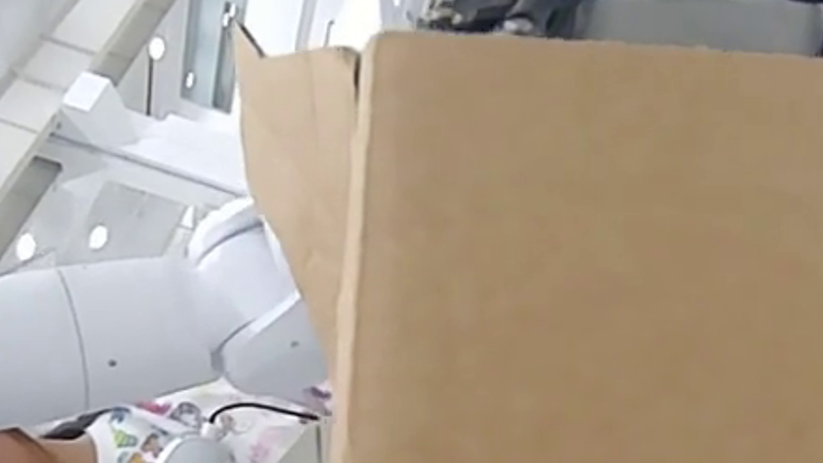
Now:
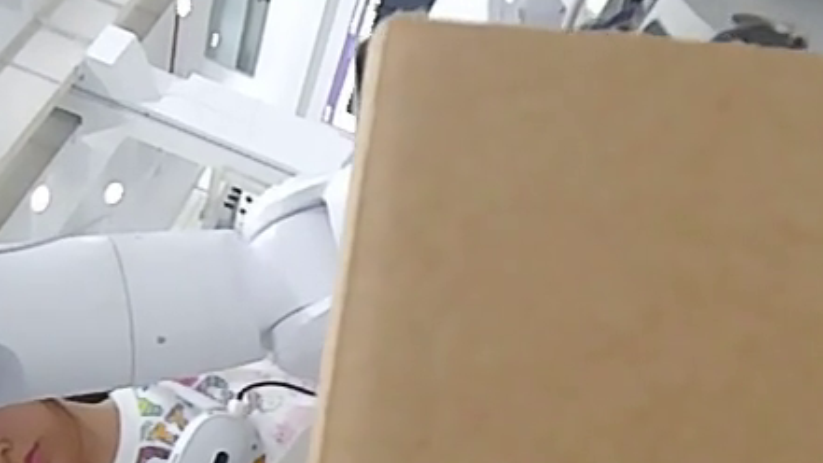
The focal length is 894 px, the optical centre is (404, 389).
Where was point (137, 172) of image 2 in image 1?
[120, 215]
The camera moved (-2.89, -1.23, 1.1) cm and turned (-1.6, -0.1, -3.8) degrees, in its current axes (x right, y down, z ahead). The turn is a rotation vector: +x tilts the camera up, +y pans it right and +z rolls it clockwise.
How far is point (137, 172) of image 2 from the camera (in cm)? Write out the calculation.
Same point in image 1: (120, 215)
Lens distortion: small
Corrected for the turn = (120, 215) rotated by (1.6, 0.1, 3.8) degrees = (133, 171)
Shift in x = 133 - 137 = -4 px, too small to triangulate
Depth by eye ≈ 548.6 cm
